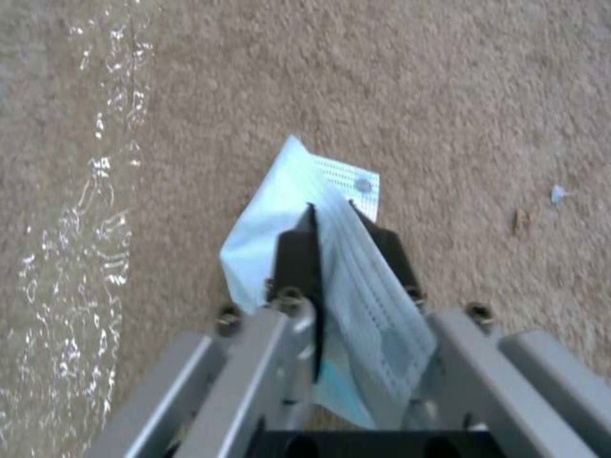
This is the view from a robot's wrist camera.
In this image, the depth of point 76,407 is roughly 12.0 cm.
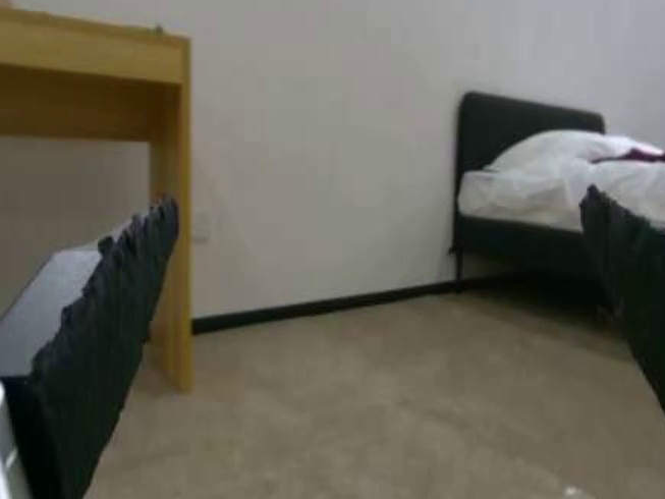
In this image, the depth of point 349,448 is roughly 122.2 cm.
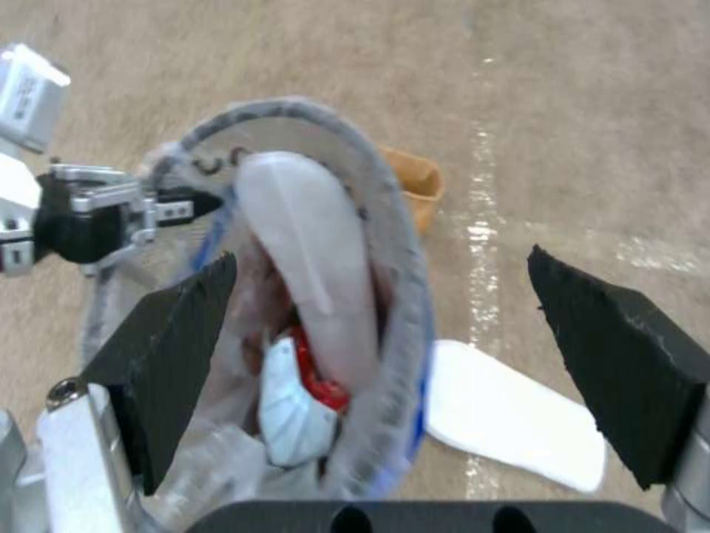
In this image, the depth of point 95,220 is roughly 22.6 cm.
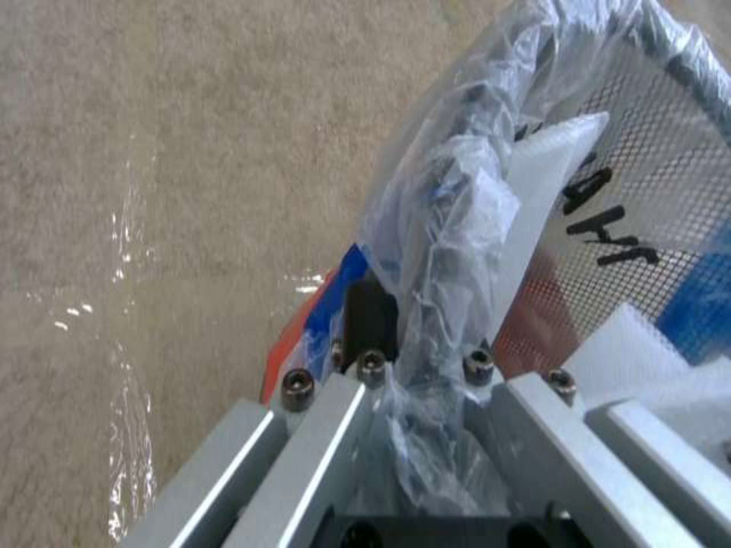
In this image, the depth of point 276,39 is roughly 55.4 cm.
